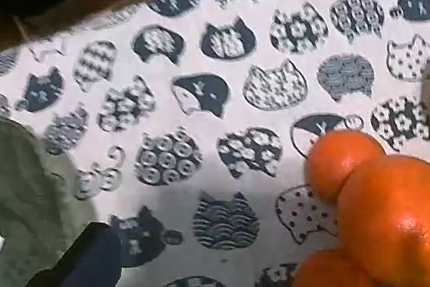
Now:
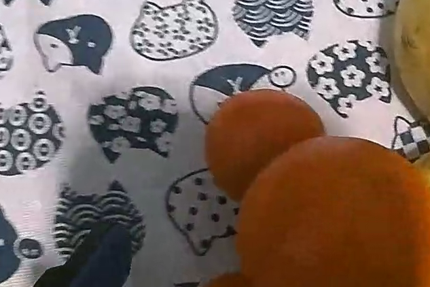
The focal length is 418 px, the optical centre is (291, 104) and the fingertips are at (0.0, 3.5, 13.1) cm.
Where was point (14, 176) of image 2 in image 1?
[161, 186]
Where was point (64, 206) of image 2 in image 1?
[203, 207]
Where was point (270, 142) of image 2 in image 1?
[351, 163]
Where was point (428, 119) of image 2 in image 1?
out of view
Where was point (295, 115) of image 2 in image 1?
[367, 146]
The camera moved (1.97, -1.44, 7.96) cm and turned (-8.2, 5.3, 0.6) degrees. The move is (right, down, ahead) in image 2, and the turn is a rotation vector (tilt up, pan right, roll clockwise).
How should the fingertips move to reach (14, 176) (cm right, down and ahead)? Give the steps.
In image 1: (161, 186)
Lens distortion: too large to triangulate
Depth: about 14.4 cm
Right of the camera: about -11.5 cm
Down from the camera: about 3.0 cm
From the fingertips = (right, down, depth) - fingertips = (-11.5, 3.0, 14.4) - (0.0, 3.5, 13.1) = (-11.5, -0.5, 1.3) cm
Would closing now pinch that exact spot? no
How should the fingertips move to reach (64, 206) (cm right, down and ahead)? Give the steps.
In image 1: (203, 207)
Lens distortion: too large to triangulate
Depth: about 14.4 cm
Right of the camera: about -8.9 cm
Down from the camera: about 4.0 cm
From the fingertips = (right, down, depth) - fingertips = (-8.9, 4.0, 14.4) - (0.0, 3.5, 13.1) = (-8.9, 0.5, 1.3) cm
Would closing now pinch that exact spot? no
